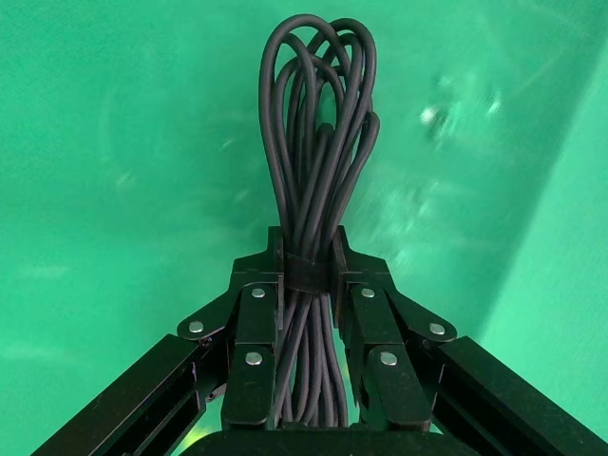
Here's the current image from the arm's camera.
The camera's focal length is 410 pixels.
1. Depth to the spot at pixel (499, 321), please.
Estimated at 185mm.
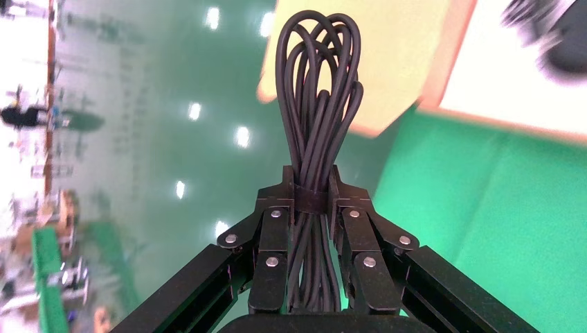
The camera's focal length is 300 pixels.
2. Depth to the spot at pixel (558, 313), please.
Estimated at 262mm.
